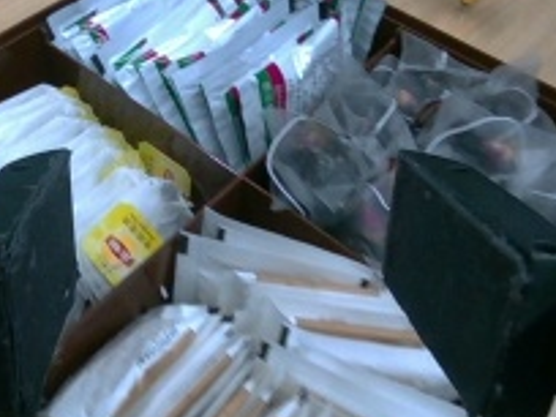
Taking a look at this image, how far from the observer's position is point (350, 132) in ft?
0.809

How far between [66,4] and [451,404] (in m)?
0.237

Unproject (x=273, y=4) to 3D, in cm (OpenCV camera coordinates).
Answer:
(-0.3, -9.7, 28.5)

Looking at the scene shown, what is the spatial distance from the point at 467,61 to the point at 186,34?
0.425ft

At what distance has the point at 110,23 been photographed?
27.0 cm

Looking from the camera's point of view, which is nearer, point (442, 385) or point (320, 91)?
point (442, 385)

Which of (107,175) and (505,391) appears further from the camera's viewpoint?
(107,175)

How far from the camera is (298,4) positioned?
29.1 cm

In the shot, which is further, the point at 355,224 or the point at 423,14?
the point at 423,14

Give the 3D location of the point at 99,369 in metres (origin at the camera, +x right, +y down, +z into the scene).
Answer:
(-0.059, 0.053, 0.190)

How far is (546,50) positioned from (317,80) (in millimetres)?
203

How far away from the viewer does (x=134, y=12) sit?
27.7 centimetres

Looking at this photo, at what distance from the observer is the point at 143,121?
0.258 meters

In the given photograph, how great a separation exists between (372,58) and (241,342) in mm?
159

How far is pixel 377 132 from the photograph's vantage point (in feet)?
0.842

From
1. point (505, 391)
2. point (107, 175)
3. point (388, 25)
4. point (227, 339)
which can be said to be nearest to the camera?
point (505, 391)

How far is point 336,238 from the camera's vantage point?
0.226 meters

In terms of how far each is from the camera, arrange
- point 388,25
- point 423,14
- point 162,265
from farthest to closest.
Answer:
point 423,14 → point 388,25 → point 162,265

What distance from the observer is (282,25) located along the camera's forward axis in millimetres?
284

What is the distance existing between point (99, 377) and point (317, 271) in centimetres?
8.4

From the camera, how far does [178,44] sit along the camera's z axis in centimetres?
27.6

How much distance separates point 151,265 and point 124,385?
0.046 meters

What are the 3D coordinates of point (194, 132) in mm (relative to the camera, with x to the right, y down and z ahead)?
(-37, -34, 261)
